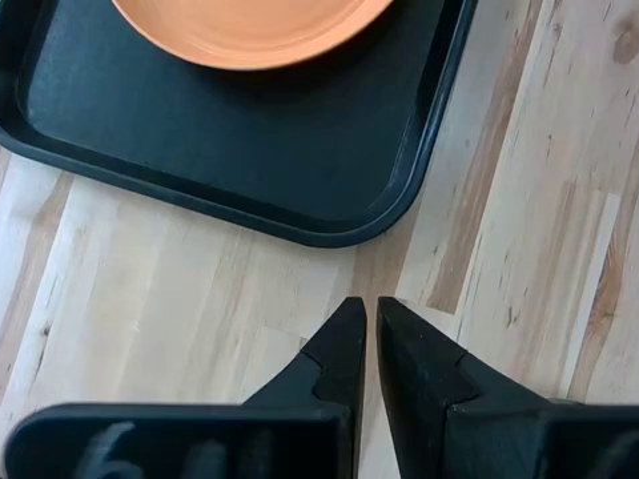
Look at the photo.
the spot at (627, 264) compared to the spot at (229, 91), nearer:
spot at (627, 264)
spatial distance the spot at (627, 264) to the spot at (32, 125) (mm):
463
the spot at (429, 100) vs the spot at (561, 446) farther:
spot at (429, 100)
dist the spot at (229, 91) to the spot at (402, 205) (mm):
162
